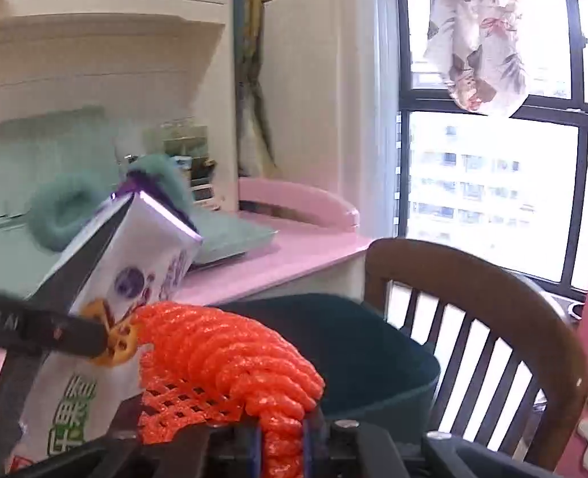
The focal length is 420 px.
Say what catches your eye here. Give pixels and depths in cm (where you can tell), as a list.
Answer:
- orange foam net sleeve (235, 363)
- dark teal bin (367, 357): 45.6 cm

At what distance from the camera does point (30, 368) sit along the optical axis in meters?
0.153

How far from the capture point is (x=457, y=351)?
0.539 meters

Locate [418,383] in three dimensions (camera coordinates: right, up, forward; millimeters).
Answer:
(120, -134, 372)

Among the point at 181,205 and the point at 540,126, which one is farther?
the point at 540,126

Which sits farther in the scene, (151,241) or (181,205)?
(181,205)

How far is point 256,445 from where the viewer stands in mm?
93

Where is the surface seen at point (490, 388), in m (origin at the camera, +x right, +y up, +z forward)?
(0.265, -0.191, 0.498)

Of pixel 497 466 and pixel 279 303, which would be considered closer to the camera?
pixel 497 466

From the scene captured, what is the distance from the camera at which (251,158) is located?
0.964 metres

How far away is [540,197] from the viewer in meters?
2.072

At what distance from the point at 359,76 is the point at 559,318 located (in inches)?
25.61

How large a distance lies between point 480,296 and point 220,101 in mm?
699

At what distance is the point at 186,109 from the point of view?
0.991 m

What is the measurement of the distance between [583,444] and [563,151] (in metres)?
1.963

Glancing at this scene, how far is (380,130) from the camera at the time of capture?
88.7cm

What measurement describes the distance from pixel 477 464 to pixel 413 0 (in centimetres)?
255.9

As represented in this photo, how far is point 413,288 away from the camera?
0.618 metres
